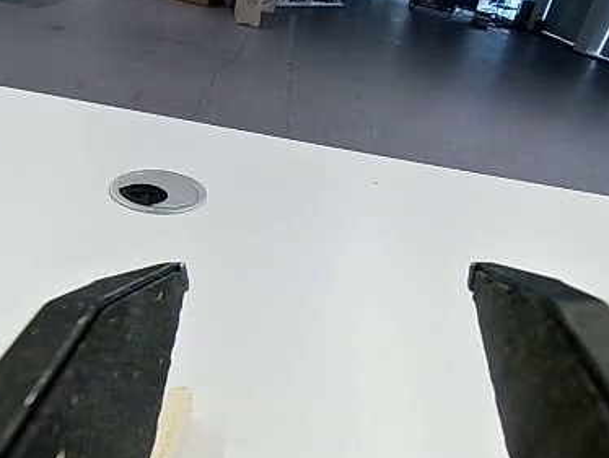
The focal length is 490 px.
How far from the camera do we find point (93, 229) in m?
0.29

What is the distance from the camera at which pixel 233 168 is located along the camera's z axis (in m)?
0.37

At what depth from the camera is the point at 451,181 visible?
418 mm

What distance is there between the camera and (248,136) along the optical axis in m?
0.43

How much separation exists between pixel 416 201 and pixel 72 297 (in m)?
0.33

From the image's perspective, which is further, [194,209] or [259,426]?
[194,209]

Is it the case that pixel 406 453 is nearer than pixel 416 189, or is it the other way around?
pixel 406 453

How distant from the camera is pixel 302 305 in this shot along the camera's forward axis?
259 millimetres

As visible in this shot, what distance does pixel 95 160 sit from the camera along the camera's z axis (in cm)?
35.5

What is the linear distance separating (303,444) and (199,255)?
131 mm

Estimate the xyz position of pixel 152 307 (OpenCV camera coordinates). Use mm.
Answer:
(-27, 14, 88)

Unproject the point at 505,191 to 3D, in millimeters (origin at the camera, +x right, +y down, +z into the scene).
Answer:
(173, -32, 418)

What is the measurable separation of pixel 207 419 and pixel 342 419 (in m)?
0.05

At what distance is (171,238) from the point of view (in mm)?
293

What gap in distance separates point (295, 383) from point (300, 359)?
0.01 metres

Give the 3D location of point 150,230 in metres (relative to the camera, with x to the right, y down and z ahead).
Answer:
(-0.090, 0.001, 0.298)

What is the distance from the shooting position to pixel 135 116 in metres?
0.42

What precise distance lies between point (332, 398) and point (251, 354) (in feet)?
0.14

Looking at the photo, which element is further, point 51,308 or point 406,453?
point 406,453

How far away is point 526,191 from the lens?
0.43 m

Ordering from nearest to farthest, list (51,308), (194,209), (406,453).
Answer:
(51,308)
(406,453)
(194,209)

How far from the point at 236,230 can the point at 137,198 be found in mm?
69

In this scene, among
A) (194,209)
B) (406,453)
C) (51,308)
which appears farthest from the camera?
(194,209)
